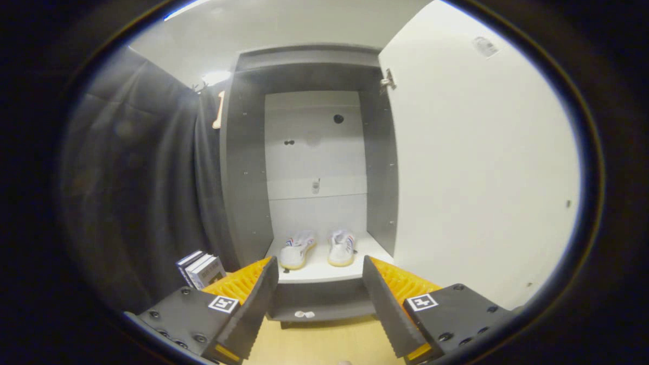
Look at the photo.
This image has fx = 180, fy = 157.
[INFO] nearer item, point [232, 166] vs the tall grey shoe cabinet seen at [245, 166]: Point [232, 166]
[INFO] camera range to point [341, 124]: 60 centimeters
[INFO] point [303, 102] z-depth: 58 centimeters
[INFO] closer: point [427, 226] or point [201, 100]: Point [427, 226]
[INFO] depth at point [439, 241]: 23 centimeters
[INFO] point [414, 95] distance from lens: 25 centimeters
